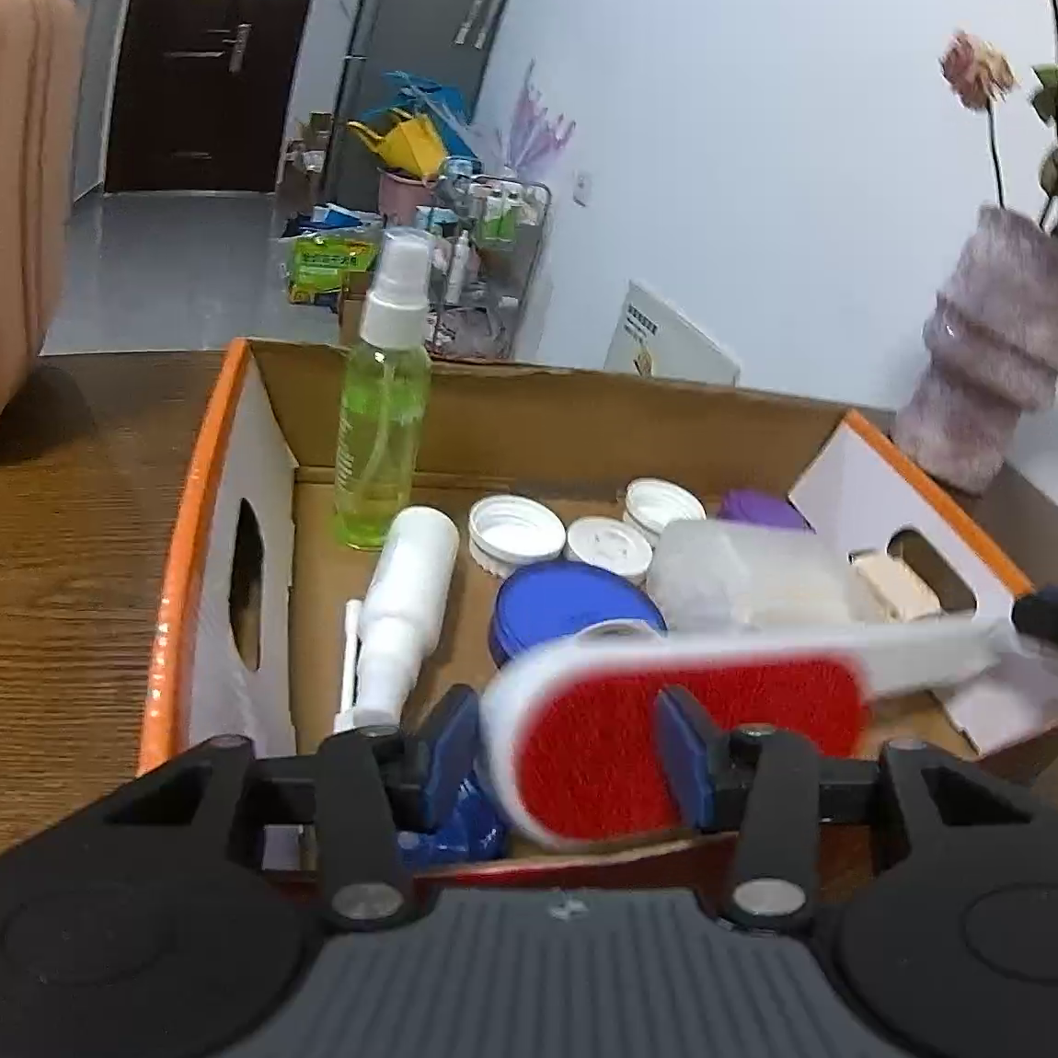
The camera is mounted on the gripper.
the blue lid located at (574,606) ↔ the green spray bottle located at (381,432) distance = 9.8 cm
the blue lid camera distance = 26.1 cm
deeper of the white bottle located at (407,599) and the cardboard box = the white bottle
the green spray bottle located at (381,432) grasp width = 3.2 cm
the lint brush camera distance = 15.1 cm
